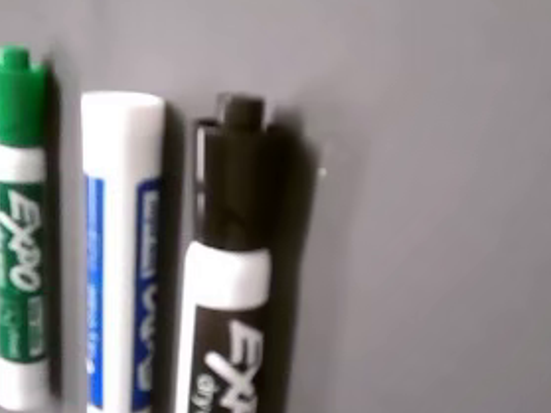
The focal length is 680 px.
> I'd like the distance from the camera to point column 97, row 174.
16.2 centimetres
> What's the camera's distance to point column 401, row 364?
11.8 centimetres
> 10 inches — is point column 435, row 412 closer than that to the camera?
yes
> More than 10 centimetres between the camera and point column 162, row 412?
yes
